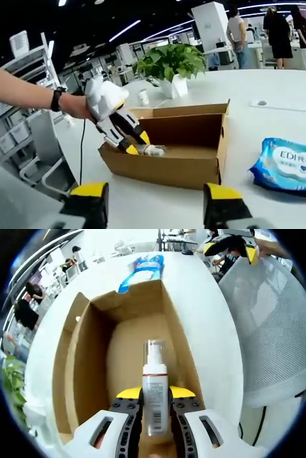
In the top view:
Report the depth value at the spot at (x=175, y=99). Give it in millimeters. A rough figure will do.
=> 794 millimeters.
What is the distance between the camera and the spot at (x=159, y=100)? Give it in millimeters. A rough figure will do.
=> 864 millimeters.
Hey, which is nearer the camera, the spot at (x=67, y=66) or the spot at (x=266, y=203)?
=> The spot at (x=266, y=203).
